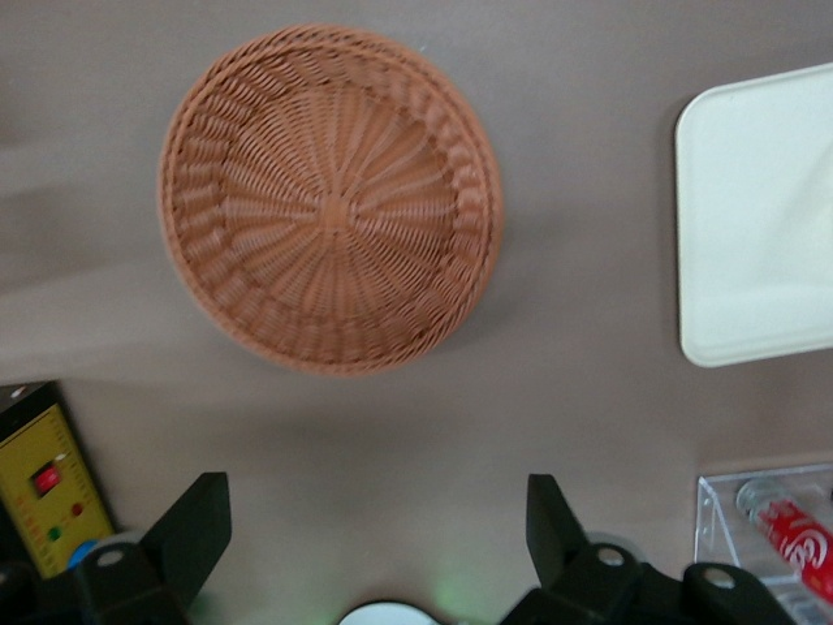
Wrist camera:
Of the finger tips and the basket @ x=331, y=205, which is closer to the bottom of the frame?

The finger tips.

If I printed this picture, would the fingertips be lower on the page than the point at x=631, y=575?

No.

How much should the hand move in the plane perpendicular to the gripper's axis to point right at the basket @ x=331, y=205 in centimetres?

Left 6.8 cm, up 10.6 cm.

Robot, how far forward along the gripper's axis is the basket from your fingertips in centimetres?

Roughly 32.3 cm.

